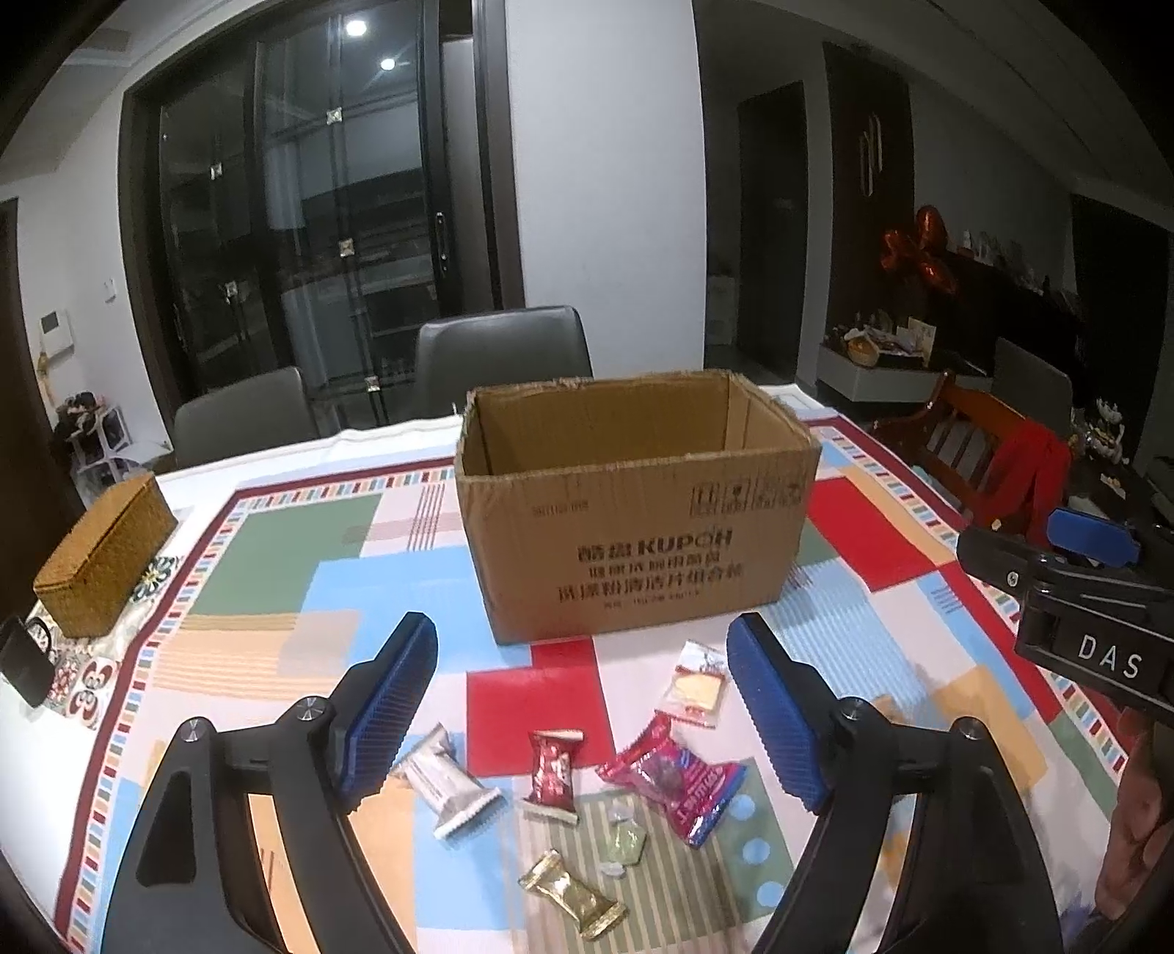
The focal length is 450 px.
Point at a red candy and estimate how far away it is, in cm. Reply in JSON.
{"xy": [552, 796], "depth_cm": 21.5}
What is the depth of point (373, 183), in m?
1.075
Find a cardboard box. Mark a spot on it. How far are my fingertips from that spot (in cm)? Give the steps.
Where the fingertips would meet: at (580, 616), depth ≈ 13.1 cm
Cardboard box: at (637, 501), depth ≈ 26.1 cm
Forward = object depth − fingertip depth = 26.1 − 13.1 = 13.0 cm
Right of the fingertips ≈ 3.3 cm
Down from the fingertips ≈ -3.3 cm
Total distance = √(forward² + right² + down²) = √(13.0² + 3.3² + (-3.3)²) = 13.8 cm
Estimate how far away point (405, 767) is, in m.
0.220
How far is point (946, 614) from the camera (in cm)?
30.3
